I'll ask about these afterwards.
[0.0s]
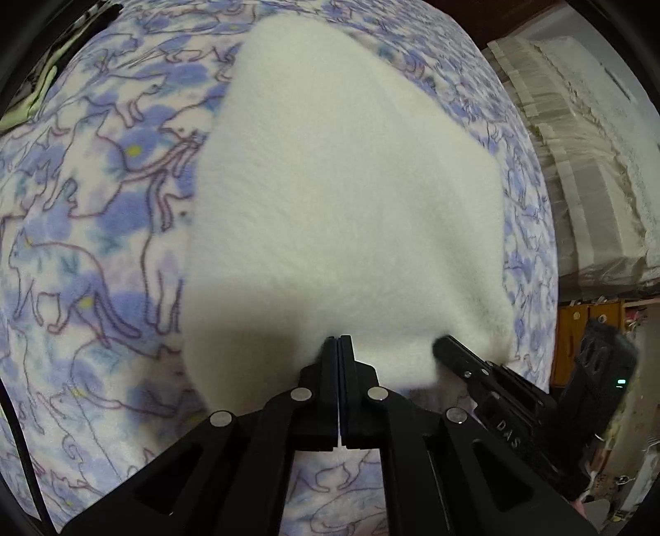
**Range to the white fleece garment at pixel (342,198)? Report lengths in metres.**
0.170

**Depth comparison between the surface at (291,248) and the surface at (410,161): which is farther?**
surface at (410,161)

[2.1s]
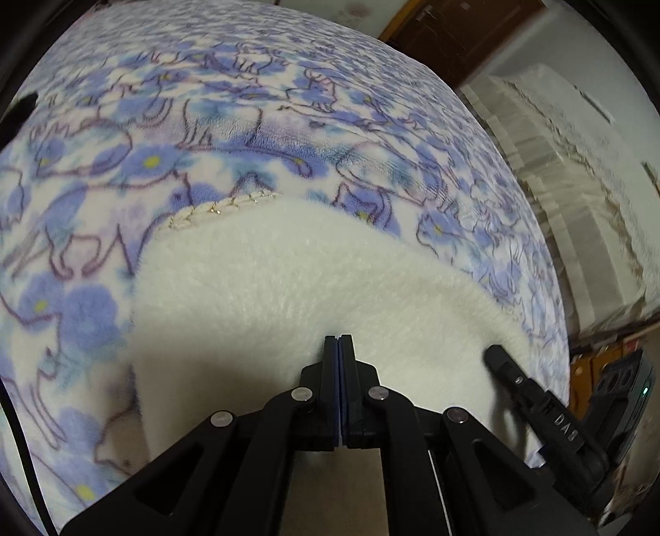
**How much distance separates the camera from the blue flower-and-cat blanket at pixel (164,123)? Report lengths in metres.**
0.125

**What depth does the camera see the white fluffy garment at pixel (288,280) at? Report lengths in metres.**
0.114

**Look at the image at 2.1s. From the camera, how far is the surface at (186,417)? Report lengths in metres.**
0.080

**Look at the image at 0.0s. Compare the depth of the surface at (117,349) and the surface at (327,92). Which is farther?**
surface at (327,92)

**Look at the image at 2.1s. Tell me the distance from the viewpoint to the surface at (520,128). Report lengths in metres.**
0.787

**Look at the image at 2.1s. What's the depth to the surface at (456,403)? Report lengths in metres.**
0.141

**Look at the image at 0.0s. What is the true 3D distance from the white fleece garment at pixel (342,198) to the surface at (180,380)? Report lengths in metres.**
0.172

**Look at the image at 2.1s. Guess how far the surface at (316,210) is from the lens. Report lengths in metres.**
0.133

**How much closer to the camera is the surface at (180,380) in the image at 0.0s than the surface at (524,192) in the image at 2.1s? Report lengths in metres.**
0.639

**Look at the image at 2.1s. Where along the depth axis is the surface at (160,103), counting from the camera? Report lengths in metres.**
0.130

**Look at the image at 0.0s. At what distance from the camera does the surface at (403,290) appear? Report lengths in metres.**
0.180

